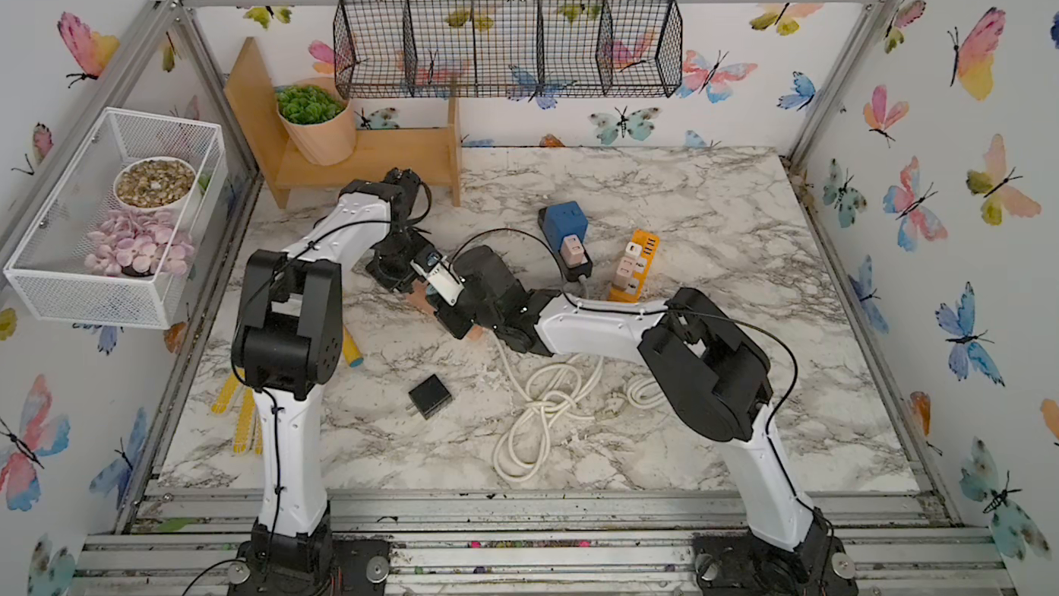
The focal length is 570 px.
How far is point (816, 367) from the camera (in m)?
0.937
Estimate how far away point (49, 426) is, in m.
0.725
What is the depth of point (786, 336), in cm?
97.1
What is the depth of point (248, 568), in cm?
74.9
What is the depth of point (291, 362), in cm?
56.2
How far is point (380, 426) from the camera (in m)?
0.878
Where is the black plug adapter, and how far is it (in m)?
(428, 395), 0.880 m
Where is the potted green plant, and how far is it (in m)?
(317, 115), 1.034 m
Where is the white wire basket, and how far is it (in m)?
(134, 239), 0.632 m
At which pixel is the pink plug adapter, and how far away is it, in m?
(573, 253), 0.994 m
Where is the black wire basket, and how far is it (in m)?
(621, 33), 1.001 m
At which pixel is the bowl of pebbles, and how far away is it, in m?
(157, 183), 0.725 m
